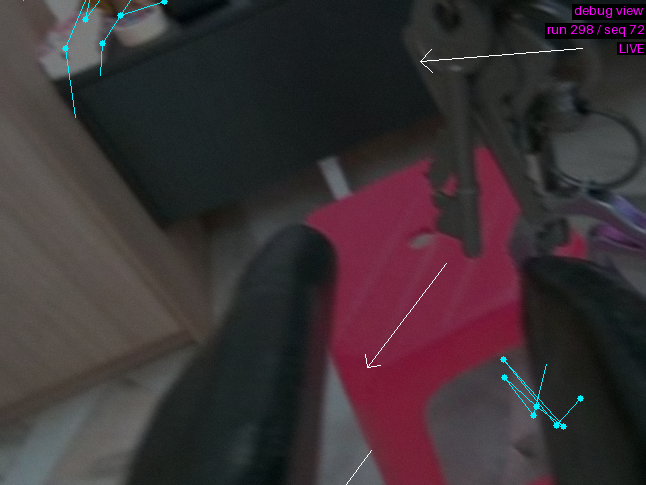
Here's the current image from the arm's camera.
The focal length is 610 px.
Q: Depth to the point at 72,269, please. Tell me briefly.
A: Depth: 1.08 m.
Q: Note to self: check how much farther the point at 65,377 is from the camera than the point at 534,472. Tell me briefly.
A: Just about 0.38 m.
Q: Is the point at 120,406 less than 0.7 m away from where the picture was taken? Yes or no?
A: No.
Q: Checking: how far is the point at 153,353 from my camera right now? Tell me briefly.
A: Estimated at 1.27 m.
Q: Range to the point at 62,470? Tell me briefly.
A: Close to 1.17 m.
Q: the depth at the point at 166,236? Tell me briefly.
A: Roughly 1.26 m.
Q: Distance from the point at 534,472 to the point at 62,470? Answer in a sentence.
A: It comes to 0.85 m.
